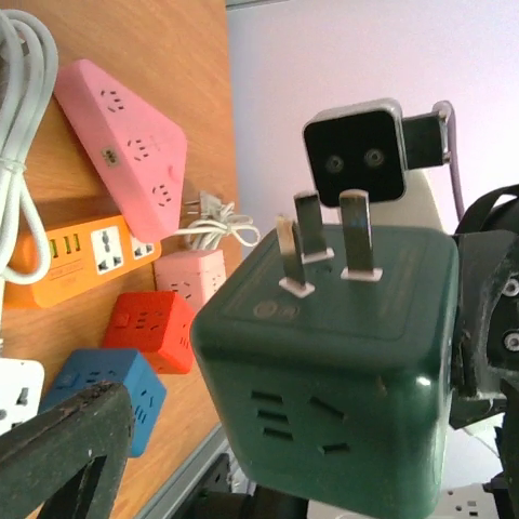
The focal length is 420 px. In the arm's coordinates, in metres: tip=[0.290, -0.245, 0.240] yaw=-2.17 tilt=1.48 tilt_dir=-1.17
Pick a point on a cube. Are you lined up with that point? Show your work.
Cube: pixel (335, 367)
Where the gripper would land if lowered vertically: (271, 407)
Error right in the picture ≈ -0.020 m (measured in the arm's xy plane; from this camera angle, the point appears right of the landing spot)
Error up in the picture ≈ 0.002 m
Picture right, in the arm's axes = (cos(yaw), sin(yaw)) = (cos(-2.17), sin(-2.17)) = (-0.564, -0.826)
Picture up, in the arm's axes = (-sin(yaw), cos(yaw)) = (0.826, -0.564)
Move = error right · picture right + error up · picture up = -0.020 · (-0.564, -0.826) + 0.002 · (0.826, -0.564) = (0.013, 0.015) m
Goal = tip + move = (0.290, -0.245) + (0.013, 0.015) = (0.303, -0.230) m
Length of the move = √(0.013² + 0.015²) = 0.01985 m
Lined up (within 0.02 m)? 0.01985 < 0.02, so yes
